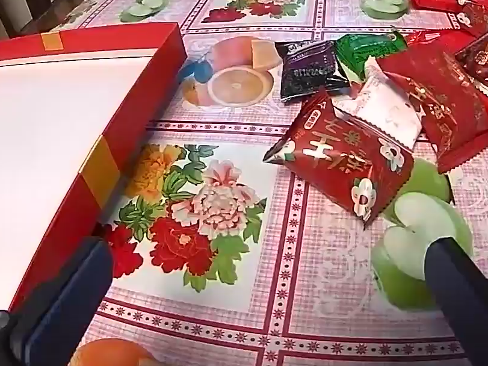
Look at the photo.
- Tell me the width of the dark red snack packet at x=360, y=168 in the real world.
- 1.5 in
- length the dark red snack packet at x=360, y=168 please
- 2.3 in
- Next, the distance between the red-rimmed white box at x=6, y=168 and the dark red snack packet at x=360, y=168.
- 8.6 in
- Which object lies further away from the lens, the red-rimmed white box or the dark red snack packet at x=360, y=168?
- the red-rimmed white box
